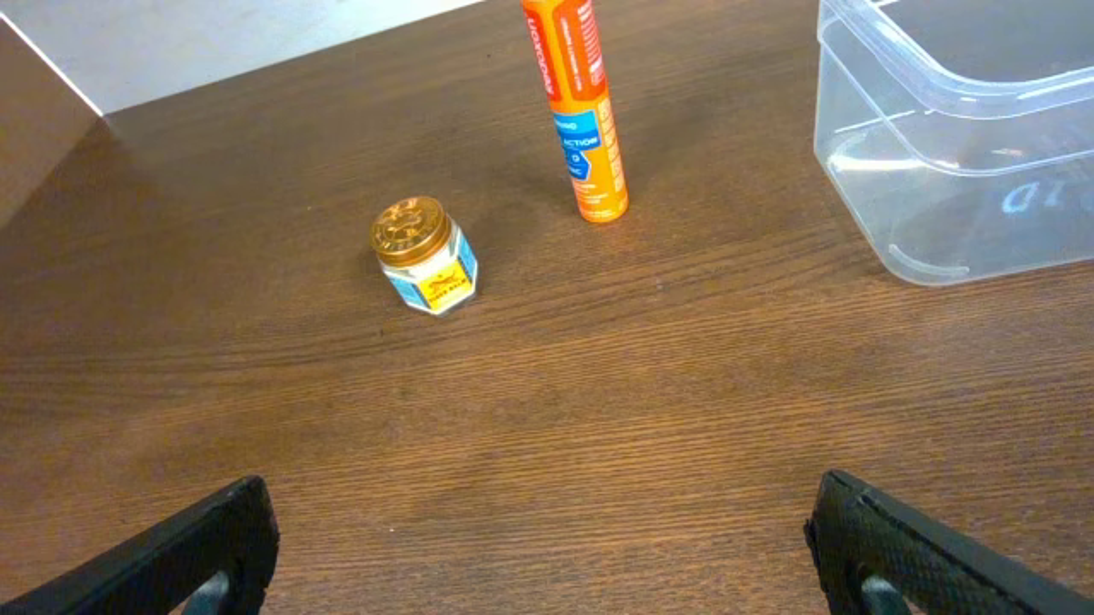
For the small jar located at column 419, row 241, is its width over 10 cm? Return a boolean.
false
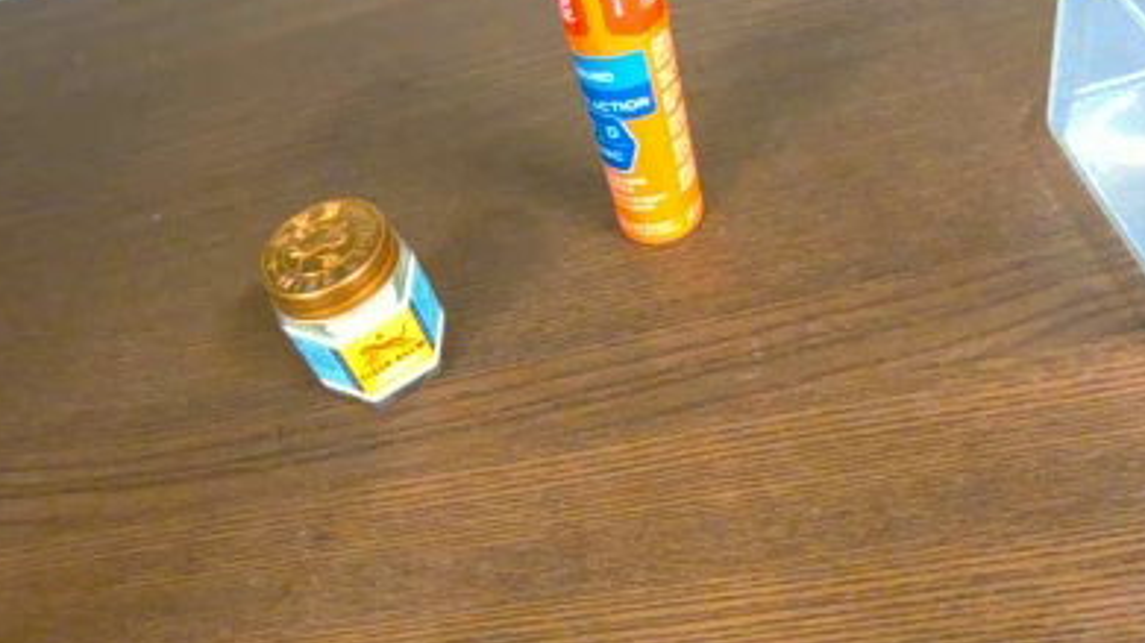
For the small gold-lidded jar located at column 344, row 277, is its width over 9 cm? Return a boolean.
false
